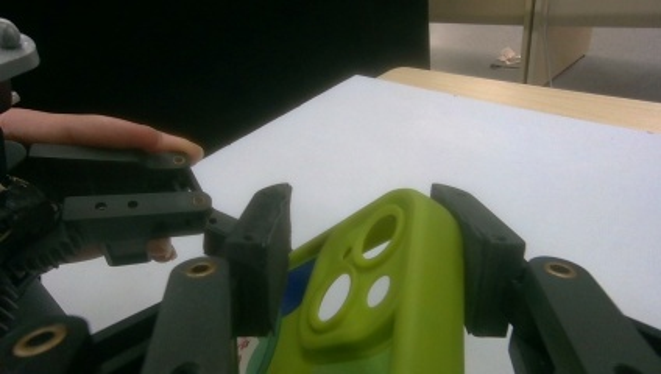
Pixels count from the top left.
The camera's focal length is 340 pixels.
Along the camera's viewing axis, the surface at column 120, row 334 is 6 cm out.
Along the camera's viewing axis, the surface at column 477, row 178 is 31 cm out.
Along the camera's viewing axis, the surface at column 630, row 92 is 146 cm out.
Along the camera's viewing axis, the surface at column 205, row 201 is 13 cm out.
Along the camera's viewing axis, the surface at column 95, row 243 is 12 cm out.
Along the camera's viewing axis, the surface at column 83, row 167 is 12 cm out.
